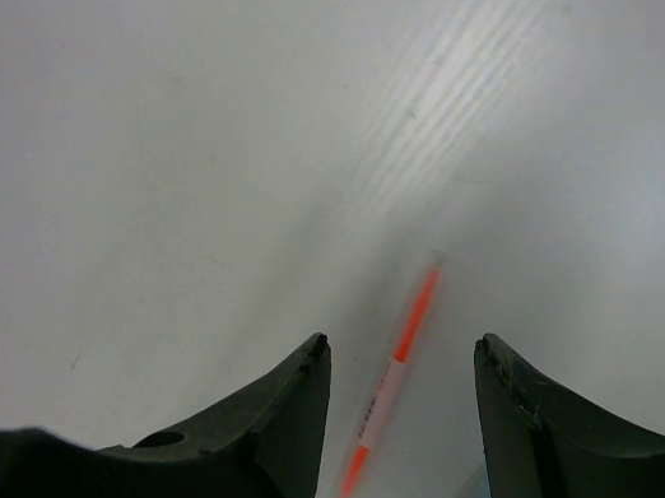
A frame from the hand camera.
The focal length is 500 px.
The distance from the gripper fingertips to the thin orange pen at (382,401) is what? Round it.
10 cm in a straight line.
